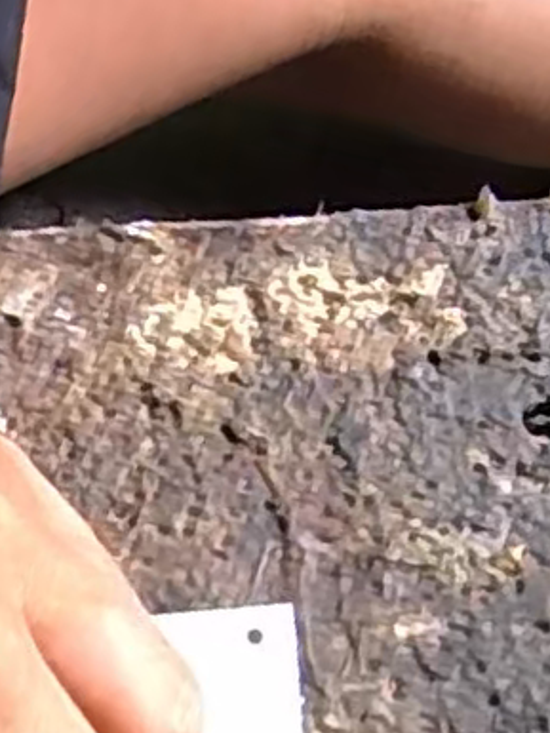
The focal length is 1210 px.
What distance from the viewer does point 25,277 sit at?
0.281 m

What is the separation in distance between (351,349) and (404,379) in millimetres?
14

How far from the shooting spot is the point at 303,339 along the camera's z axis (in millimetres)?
278

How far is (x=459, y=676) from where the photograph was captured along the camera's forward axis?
24.7 centimetres

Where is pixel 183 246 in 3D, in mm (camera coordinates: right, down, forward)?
(-22, -29, 288)

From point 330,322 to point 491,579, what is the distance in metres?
0.066

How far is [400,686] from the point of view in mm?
246

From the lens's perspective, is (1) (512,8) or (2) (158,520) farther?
(1) (512,8)

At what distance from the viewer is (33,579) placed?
0.618 ft

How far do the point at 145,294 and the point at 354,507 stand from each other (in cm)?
6.9

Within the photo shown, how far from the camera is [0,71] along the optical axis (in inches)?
13.80

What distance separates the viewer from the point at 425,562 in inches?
10.11

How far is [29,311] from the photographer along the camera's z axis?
27.8 centimetres

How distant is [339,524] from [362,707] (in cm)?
3.6

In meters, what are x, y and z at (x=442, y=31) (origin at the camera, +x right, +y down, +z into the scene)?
(0.057, -0.114, 0.408)

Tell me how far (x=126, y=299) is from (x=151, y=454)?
3.9cm

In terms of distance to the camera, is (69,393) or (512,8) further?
(512,8)

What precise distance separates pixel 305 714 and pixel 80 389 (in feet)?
0.273

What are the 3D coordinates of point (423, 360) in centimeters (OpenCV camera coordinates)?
(3.3, -0.2, 27.7)

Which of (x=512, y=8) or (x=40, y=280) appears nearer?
(x=40, y=280)

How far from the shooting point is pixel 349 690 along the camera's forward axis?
244 millimetres
